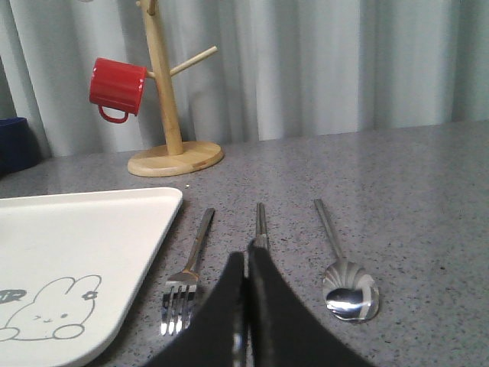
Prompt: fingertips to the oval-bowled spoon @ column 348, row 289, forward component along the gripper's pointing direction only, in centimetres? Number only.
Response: 11.6

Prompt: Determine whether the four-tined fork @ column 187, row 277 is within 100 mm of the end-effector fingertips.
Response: No.

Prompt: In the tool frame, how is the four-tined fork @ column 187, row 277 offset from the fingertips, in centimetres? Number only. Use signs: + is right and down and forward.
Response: (-4.4, 9.6, 13.3)

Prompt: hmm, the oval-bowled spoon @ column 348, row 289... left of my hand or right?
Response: right

